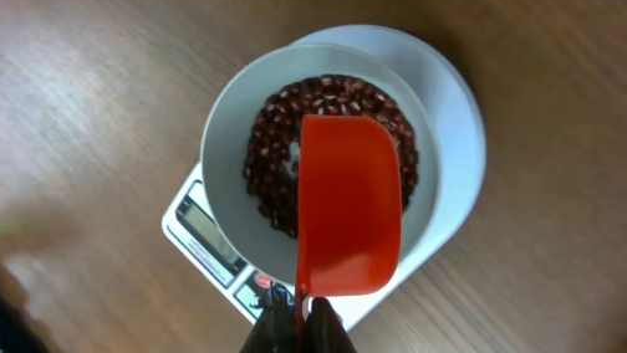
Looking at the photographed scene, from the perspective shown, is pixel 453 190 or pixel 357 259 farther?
pixel 453 190

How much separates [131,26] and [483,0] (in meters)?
0.251

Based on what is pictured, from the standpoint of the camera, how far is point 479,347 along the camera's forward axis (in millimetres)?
268

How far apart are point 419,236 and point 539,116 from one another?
118mm

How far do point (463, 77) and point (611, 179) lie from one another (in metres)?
0.100

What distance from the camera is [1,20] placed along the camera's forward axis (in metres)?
0.343

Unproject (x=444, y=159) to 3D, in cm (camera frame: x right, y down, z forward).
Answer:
(7.0, -0.9, 21.8)

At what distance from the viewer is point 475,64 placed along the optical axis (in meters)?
0.240

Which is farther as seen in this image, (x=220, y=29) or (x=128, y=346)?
(x=128, y=346)

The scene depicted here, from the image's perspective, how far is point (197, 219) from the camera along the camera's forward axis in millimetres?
294

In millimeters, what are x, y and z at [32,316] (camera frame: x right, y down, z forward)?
(-278, 139, 392)

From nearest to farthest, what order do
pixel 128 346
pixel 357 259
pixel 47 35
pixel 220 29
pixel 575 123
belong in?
1. pixel 357 259
2. pixel 575 123
3. pixel 220 29
4. pixel 47 35
5. pixel 128 346

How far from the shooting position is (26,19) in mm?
334

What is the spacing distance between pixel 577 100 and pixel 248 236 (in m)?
0.200

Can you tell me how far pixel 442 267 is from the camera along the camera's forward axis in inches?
10.47

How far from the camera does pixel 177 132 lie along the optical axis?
0.309 m

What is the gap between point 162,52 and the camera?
302 mm

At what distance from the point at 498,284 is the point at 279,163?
6.22 inches

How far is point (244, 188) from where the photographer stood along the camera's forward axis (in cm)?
23.1

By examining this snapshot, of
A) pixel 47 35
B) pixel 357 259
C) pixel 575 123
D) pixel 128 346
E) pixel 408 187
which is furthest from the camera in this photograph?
pixel 128 346

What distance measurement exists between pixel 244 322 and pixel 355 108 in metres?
0.199

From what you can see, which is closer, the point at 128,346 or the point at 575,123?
the point at 575,123

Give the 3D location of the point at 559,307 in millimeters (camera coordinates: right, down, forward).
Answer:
(150, 80, 249)
